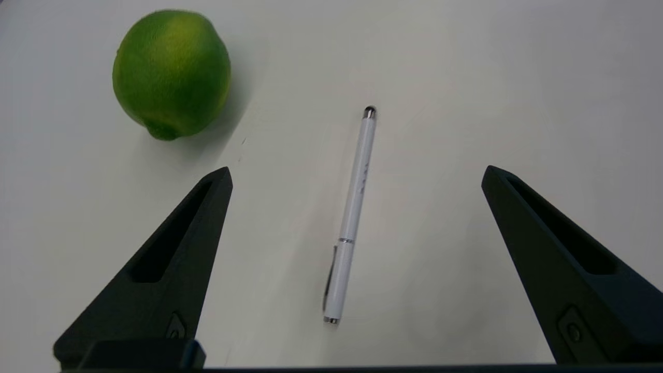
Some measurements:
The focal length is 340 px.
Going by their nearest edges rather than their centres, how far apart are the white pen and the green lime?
About 8.8 cm
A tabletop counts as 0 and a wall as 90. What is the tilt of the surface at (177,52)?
About 30°
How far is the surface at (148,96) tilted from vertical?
About 49°
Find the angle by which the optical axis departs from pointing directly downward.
About 19°
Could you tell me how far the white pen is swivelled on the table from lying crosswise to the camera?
About 78°
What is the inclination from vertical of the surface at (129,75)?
About 66°
